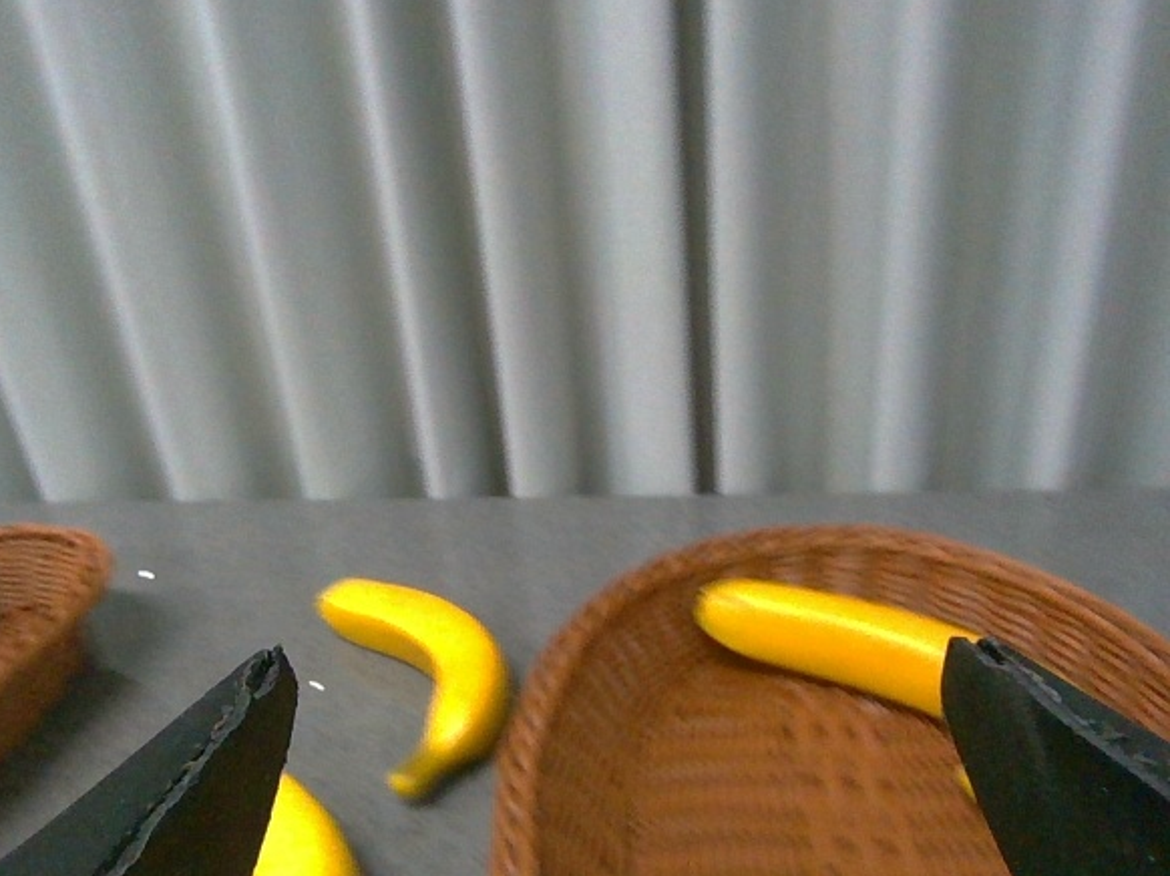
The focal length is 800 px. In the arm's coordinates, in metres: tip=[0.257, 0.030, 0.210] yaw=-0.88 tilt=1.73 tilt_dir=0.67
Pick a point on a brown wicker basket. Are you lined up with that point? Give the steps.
Brown wicker basket: at (698, 800)
Going straight down, the gripper lands: below the picture
Offset right in the picture ≈ 0.044 m
Offset up in the picture ≈ 0.179 m
Picture right, in the arm's axes = (cos(yaw), sin(yaw)) = (cos(-0.88), sin(-0.88)) = (0.637, -0.771)
Picture up, in the arm's axes = (-sin(yaw), cos(yaw)) = (0.771, 0.637)
Move = offset right * picture right + offset up * picture up = 0.044 * (0.637, -0.771) + 0.179 * (0.771, 0.637) = (0.166, 0.080) m
Target = tip + move = (0.257, 0.030) + (0.166, 0.080) = (0.423, 0.110) m
Distance to move = sqrt(0.166^2 + 0.080^2) = 0.184 m
Lined up (within 0.02 m)? 0.184 >= 0.02, so no
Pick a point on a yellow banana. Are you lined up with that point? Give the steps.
Yellow banana: at (413, 625)
Going straight down, the gripper lands: below the picture
Offset right in the picture ≈ -0.088 m
Offset up in the picture ≈ 0.297 m
Picture right, in the arm's axes = (cos(yaw), sin(yaw)) = (cos(-0.88), sin(-0.88)) = (0.637, -0.771)
Picture up, in the arm's axes = (-sin(yaw), cos(yaw)) = (0.771, 0.637)
Move = offset right * picture right + offset up * picture up = -0.088 * (0.637, -0.771) + 0.297 * (0.771, 0.637) = (0.173, 0.257) m
Target = tip + move = (0.257, 0.030) + (0.173, 0.257) = (0.430, 0.287) m
Distance to move = sqrt(0.173^2 + 0.257^2) = 0.310 m
Lined up (within 0.02 m)? 0.310 >= 0.02, so no
